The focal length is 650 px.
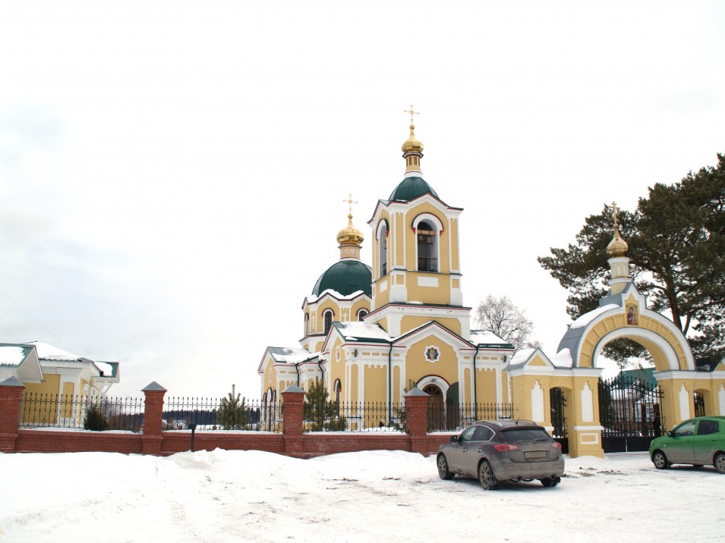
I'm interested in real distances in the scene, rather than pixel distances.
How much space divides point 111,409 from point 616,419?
18345 mm

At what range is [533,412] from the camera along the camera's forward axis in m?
18.8

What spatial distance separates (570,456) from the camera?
63.0 ft

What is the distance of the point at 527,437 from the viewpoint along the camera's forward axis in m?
12.1

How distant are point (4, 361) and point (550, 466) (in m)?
17.5

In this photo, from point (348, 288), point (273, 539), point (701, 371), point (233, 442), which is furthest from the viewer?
point (348, 288)

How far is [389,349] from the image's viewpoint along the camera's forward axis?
26.4 m

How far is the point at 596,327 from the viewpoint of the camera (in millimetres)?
19869

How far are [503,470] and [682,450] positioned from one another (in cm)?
600

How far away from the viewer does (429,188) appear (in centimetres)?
2983

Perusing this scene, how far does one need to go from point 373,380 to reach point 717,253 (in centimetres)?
1344

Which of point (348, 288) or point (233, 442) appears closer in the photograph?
point (233, 442)

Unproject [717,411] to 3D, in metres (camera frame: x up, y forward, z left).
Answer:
(-4.46, 20.52, -11.28)

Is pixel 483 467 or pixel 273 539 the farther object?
pixel 483 467

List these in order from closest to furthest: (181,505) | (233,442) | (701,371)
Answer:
(181,505) < (233,442) < (701,371)

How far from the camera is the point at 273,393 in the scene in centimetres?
3624

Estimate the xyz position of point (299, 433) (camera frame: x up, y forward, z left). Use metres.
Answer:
(-4.25, 17.08, 1.65)

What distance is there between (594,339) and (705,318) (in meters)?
7.12

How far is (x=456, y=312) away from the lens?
28.4 meters

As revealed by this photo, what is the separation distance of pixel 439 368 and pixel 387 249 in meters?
5.81

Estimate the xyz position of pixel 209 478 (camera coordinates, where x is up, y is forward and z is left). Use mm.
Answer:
(-4221, 13326, 3111)

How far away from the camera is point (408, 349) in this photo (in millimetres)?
26738

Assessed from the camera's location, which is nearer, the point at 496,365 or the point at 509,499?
the point at 509,499
